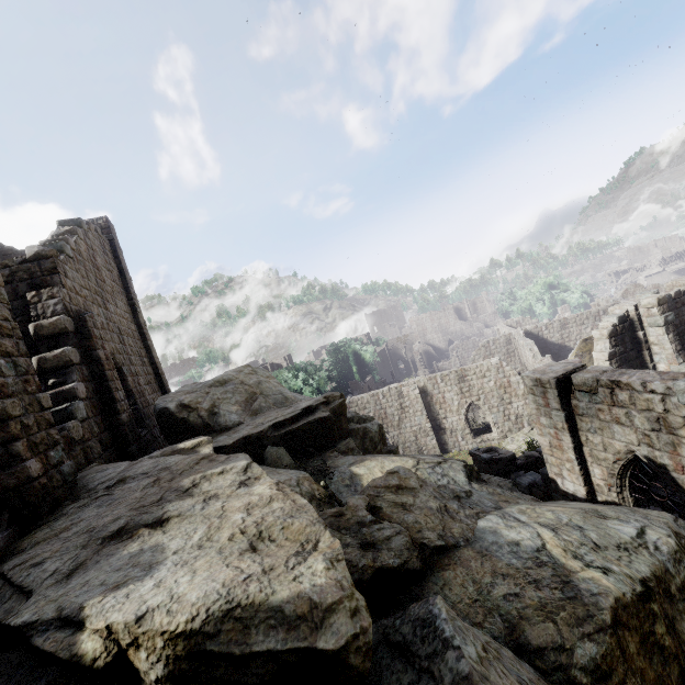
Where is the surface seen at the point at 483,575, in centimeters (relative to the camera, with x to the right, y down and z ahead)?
(187, 309, 464)

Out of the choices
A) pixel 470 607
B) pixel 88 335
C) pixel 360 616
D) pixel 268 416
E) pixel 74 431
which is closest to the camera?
pixel 360 616

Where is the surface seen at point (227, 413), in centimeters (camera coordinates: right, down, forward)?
(-394, 246, 1215)

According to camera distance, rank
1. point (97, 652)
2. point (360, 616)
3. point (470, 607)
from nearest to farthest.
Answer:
point (360, 616)
point (97, 652)
point (470, 607)

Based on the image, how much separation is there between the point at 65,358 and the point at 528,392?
519 inches

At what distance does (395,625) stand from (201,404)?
32.8 ft

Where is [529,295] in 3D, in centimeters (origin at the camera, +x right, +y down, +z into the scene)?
(3837, -944, 7152)

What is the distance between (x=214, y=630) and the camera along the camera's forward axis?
2519 mm

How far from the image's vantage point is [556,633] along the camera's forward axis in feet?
12.1

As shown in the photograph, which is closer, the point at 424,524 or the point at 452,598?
the point at 452,598

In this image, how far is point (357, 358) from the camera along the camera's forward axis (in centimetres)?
5574

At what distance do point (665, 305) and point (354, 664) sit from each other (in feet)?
69.6

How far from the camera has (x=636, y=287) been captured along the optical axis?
3964 cm

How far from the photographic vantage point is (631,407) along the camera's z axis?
27.5ft

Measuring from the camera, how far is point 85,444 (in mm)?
8148

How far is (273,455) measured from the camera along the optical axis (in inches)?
389

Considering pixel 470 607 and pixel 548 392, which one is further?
pixel 548 392

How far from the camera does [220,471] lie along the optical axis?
537 centimetres

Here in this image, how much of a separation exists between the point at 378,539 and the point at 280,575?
286cm

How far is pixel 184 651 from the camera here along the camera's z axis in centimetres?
252

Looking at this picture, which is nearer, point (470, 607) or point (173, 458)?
point (470, 607)

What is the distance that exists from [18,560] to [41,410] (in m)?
2.65

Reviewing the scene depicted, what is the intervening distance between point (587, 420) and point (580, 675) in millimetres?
7842
